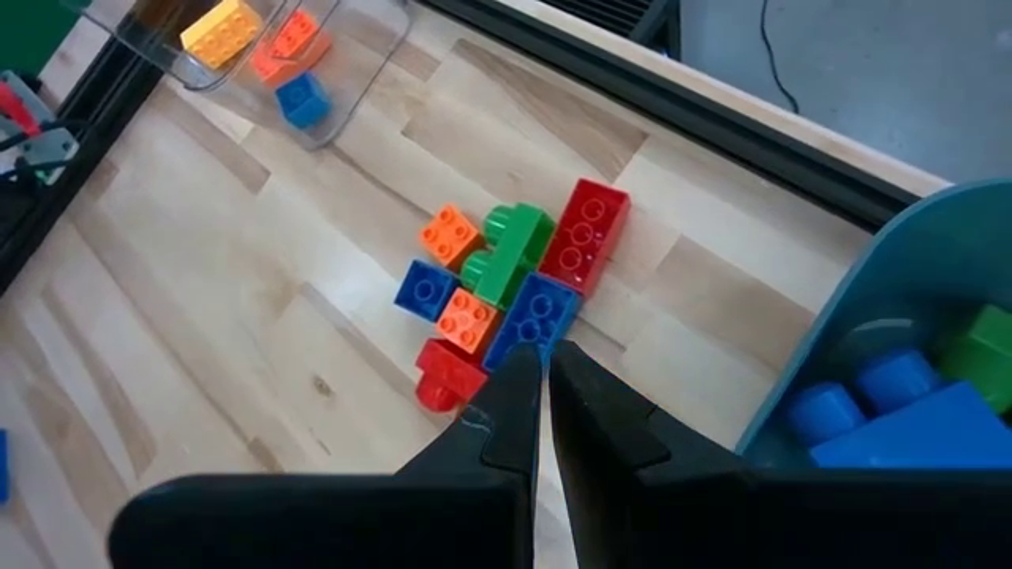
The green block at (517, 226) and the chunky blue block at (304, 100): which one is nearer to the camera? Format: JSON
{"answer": "green block"}
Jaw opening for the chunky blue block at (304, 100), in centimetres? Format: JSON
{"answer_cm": 3.7}
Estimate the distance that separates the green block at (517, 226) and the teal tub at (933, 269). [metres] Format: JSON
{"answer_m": 0.196}
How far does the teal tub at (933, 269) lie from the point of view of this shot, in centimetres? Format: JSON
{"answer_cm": 20.6}
